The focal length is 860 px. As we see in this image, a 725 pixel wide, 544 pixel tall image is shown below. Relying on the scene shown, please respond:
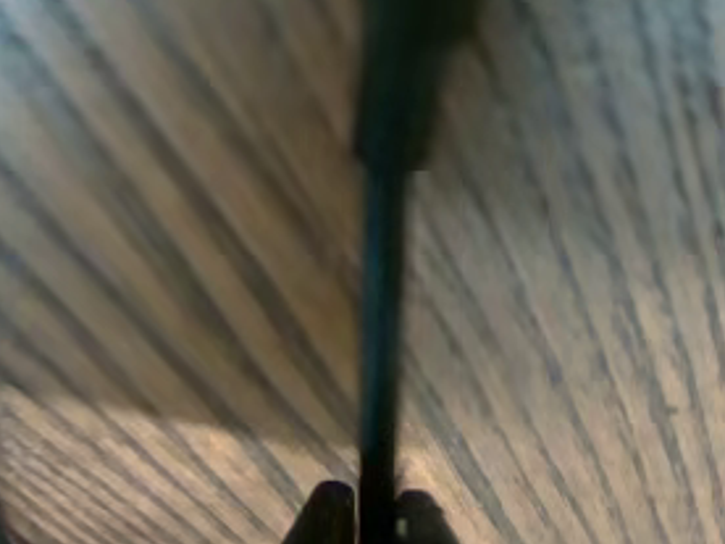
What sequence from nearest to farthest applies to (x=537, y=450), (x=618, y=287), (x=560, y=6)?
(x=560, y=6)
(x=618, y=287)
(x=537, y=450)

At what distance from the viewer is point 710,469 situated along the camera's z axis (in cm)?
11.5

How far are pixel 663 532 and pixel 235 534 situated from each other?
0.204 ft

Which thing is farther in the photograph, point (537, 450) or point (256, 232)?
point (537, 450)

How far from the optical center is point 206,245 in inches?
3.23

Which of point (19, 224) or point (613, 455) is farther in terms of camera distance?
point (613, 455)

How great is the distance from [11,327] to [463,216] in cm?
4.8

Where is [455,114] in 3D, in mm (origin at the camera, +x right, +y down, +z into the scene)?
(8, -13, 72)

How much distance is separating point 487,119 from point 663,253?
0.026 meters

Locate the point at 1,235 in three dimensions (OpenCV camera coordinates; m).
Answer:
(-0.034, -0.004, 0.081)

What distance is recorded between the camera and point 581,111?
0.072 m

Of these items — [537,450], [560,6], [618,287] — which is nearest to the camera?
[560,6]

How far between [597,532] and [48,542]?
79 millimetres

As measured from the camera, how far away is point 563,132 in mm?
74

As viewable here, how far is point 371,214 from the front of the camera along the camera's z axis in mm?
80

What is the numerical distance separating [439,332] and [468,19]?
0.122 ft

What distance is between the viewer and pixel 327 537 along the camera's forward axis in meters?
0.081

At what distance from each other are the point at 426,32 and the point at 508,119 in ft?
0.038

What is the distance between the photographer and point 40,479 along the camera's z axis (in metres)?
0.111

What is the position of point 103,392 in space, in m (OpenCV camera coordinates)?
(-0.029, 0.014, 0.098)

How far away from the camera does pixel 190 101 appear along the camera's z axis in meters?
0.071

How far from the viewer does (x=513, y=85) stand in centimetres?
7.0

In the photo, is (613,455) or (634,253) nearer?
(634,253)
